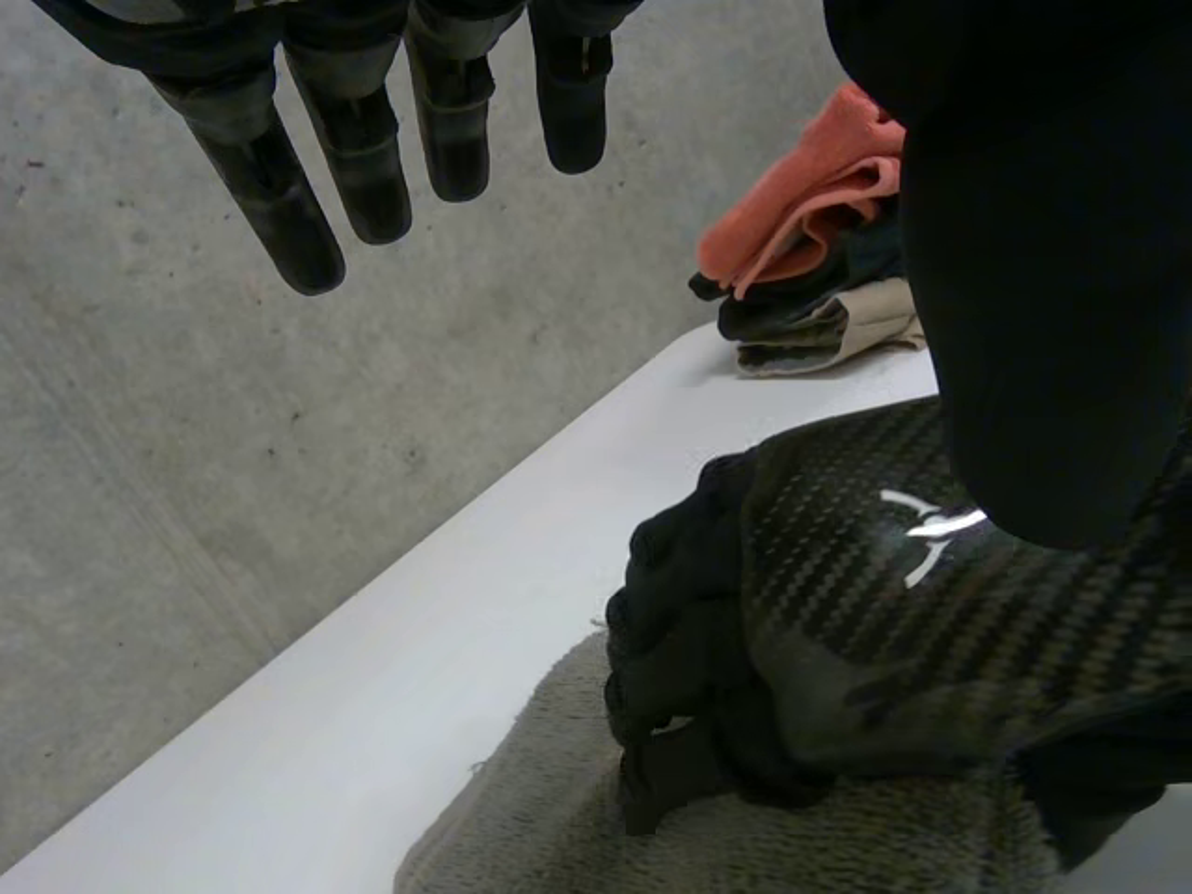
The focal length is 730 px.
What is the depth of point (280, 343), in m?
0.66
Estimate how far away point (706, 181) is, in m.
1.03
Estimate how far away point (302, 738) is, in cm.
48.0
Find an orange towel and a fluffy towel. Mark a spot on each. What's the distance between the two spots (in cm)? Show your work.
Orange towel: pixel (816, 194), depth: about 54.6 cm
Fluffy towel: pixel (863, 317), depth: about 55.0 cm
Offset across the image: about 9.8 cm
Depth offset = 55.0 - 54.6 = 0.4 cm
Distance = sqrt(offset across the image^2 + depth offset^2) = sqrt(9.8^2 + 0.4^2) = 9.8 cm
